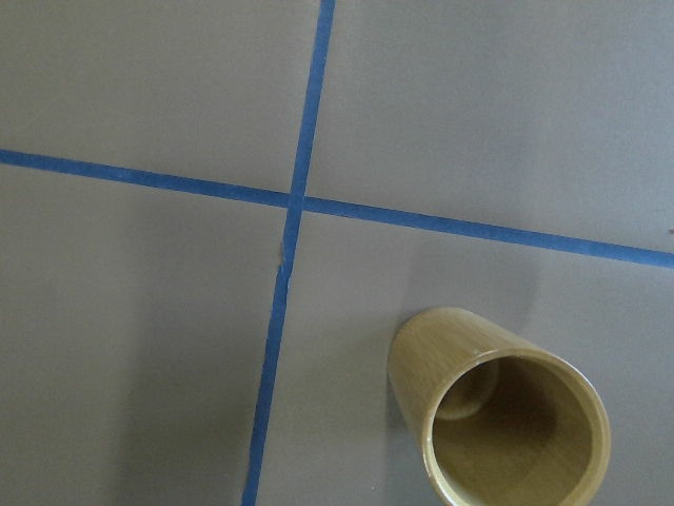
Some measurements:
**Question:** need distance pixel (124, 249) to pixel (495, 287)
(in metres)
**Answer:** about 0.26 metres

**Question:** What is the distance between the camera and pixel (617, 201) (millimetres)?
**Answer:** about 335 millimetres

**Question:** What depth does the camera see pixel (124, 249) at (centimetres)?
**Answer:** about 34 centimetres

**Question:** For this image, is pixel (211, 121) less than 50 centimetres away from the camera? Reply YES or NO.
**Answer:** YES

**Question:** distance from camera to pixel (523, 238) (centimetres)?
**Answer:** about 34 centimetres

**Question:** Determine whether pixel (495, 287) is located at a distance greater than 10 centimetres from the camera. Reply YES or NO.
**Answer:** YES

